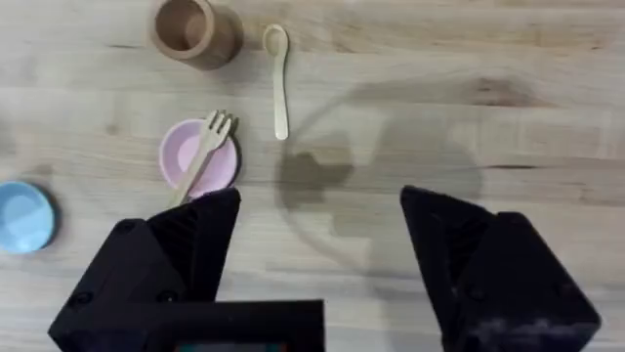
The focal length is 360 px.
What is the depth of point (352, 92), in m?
0.35
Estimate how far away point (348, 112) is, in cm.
35.3
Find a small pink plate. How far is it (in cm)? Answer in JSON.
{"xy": [184, 154], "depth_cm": 36.5}
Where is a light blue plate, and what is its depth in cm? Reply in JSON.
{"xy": [20, 215], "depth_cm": 38.6}
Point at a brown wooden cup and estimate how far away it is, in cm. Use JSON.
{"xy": [191, 28], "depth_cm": 34.4}
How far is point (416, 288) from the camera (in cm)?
36.9
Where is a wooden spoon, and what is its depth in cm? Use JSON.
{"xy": [280, 77], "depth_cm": 35.0}
